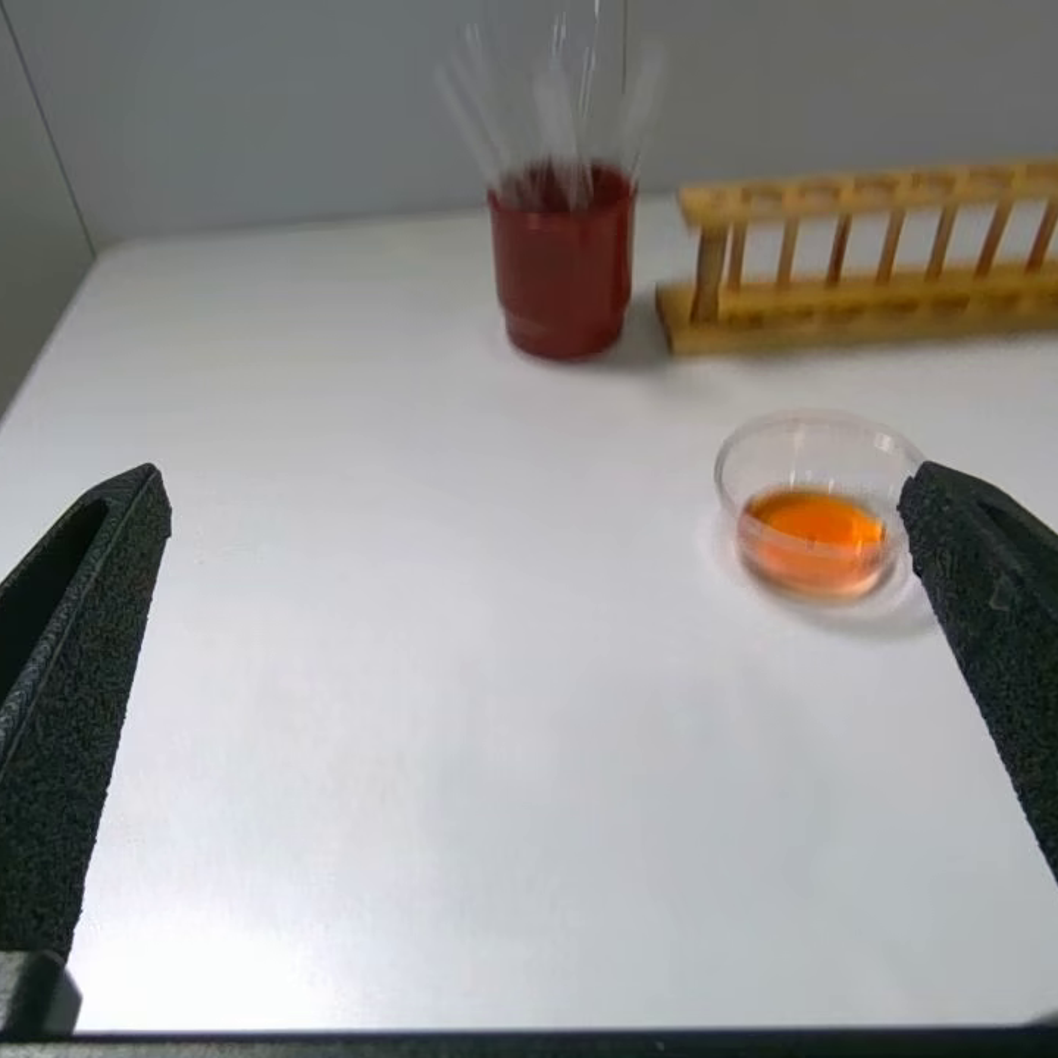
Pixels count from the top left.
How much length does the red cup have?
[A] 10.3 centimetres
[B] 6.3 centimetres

A

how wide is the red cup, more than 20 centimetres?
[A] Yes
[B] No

B

